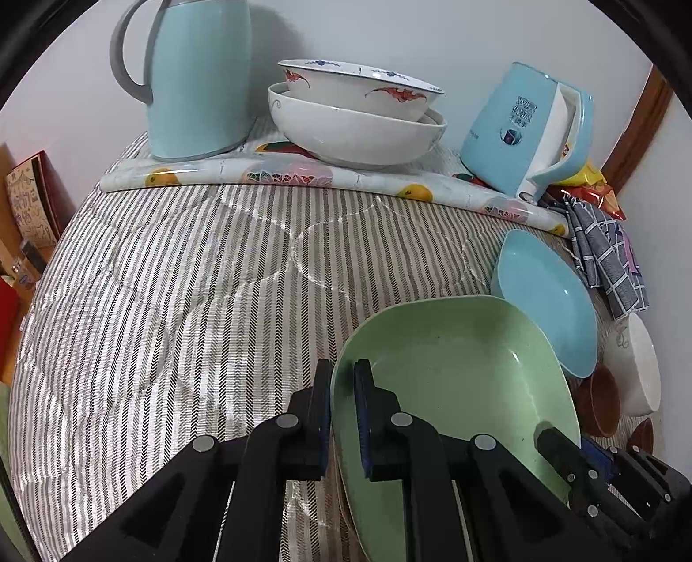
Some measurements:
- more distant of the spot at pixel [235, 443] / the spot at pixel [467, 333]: the spot at pixel [467, 333]
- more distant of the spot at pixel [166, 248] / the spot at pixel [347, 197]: the spot at pixel [347, 197]
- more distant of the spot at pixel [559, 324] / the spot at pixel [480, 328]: the spot at pixel [559, 324]
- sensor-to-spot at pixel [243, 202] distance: 8.5 inches
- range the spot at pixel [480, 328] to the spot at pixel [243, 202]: 8.2 inches
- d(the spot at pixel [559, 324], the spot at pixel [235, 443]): 11.2 inches
